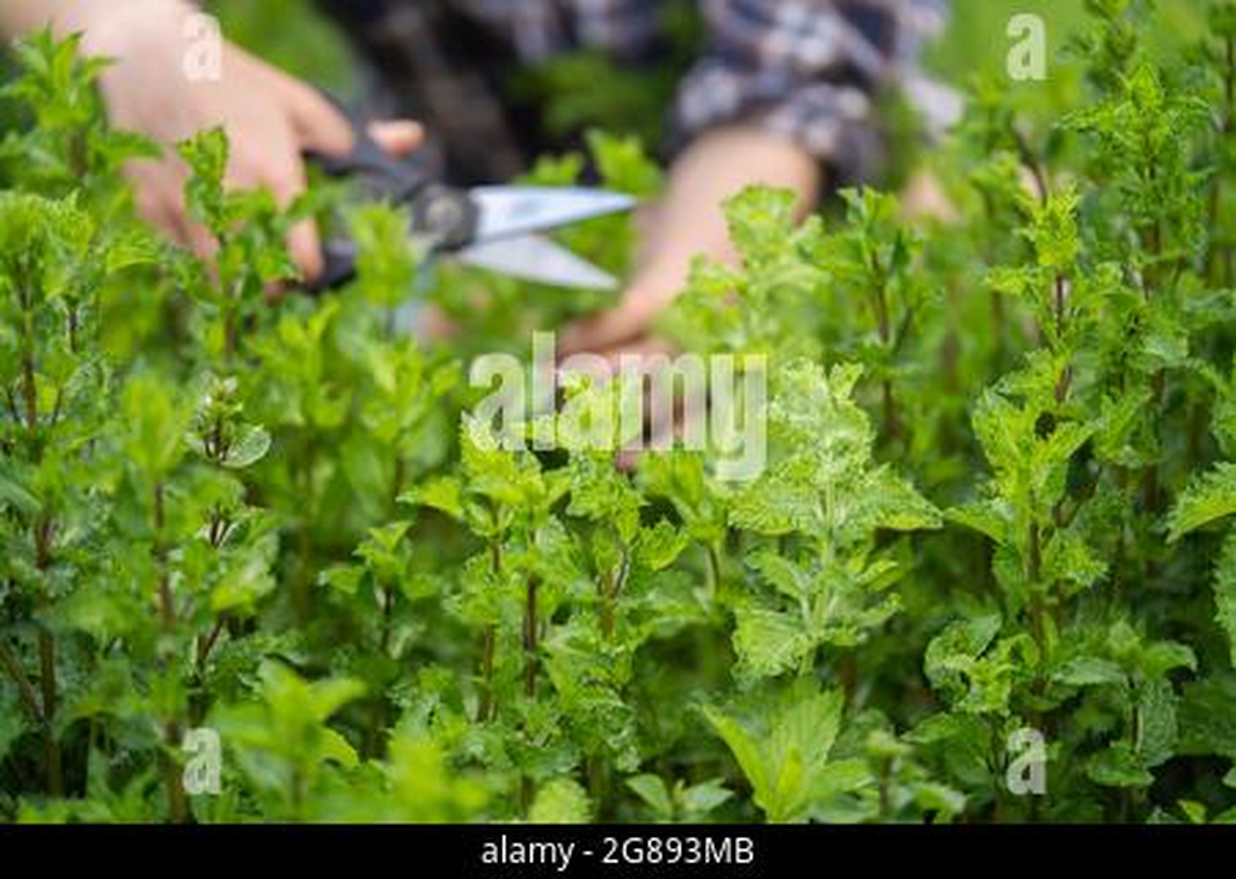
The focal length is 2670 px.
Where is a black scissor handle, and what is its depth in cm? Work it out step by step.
Position in the image: (394, 188)
Opposite edges: (309, 157), (476, 226)
Span in pixels = √((476 - 309)² + (226 - 157)²) = 181 px
Physical span ≈ 9.4 cm
Depth = focal length × physical span / span in pixels = 2670 × 9.4 / 181 = 138.7 cm
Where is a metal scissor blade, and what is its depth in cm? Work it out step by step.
Position in the image: (539, 210)
Opposite edges: (482, 212), (635, 201)
Span in pixels = √((635 - 482)² + (212 - 201)²) = 153 px
Physical span ≈ 8.1 cm
Depth = focal length × physical span / span in pixels = 2670 × 8.1 / 153 = 141.4 cm
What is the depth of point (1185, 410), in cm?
116.9
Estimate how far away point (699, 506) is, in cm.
107.1
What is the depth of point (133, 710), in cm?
96.6
